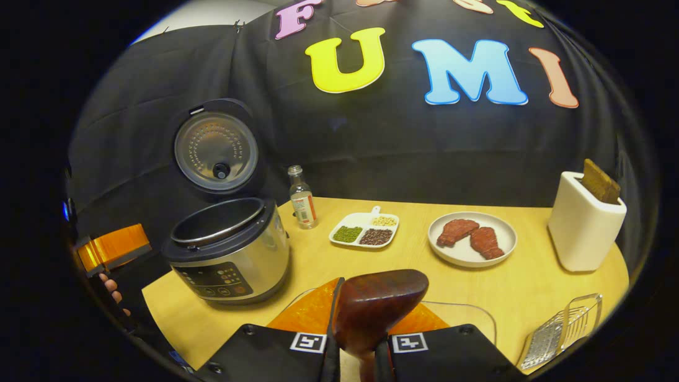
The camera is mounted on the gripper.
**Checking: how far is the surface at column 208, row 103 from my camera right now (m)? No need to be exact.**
around 0.28 meters

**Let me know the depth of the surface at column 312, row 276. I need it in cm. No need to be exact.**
around 37 centimeters

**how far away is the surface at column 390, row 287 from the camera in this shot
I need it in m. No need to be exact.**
around 0.06 meters

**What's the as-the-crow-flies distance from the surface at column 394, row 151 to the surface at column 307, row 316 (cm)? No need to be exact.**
around 63 centimeters

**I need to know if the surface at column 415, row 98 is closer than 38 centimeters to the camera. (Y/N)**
N

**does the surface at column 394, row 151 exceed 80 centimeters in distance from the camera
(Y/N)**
N

